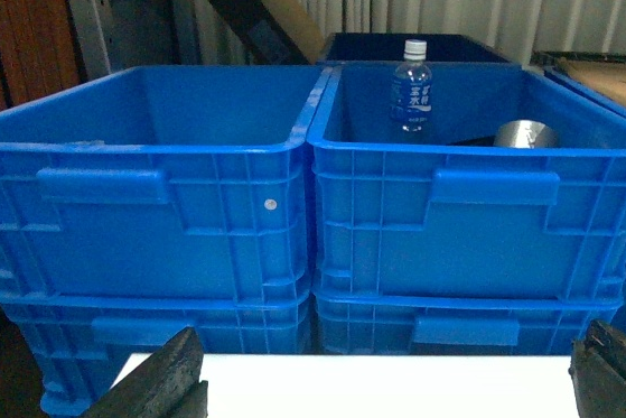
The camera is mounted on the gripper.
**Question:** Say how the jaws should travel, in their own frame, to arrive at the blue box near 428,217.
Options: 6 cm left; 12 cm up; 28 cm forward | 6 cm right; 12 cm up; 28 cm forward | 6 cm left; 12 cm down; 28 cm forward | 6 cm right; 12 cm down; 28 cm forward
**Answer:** 6 cm right; 12 cm down; 28 cm forward

